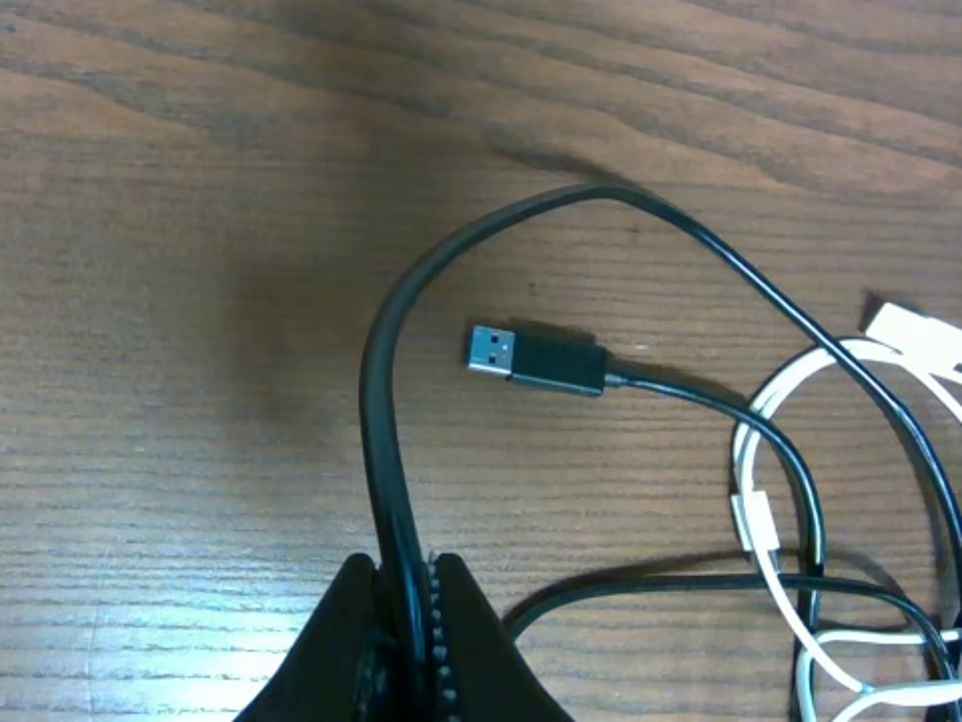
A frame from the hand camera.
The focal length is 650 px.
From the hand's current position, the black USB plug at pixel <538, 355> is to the right.
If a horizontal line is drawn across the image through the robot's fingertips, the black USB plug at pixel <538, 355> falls above it.
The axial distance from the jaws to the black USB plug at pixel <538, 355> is 9.6 centimetres.
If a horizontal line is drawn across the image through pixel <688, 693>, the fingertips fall above it.
